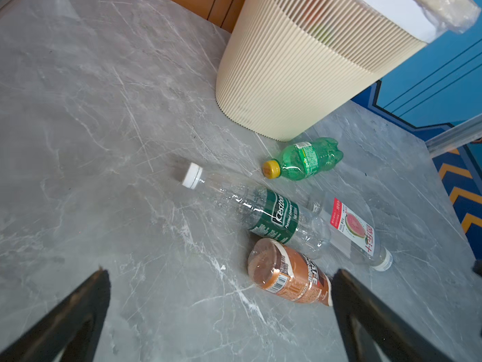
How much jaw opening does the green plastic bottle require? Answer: 58 millimetres
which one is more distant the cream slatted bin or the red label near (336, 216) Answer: the red label
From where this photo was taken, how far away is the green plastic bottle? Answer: 404 millimetres
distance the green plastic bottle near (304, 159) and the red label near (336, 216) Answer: 102 millimetres
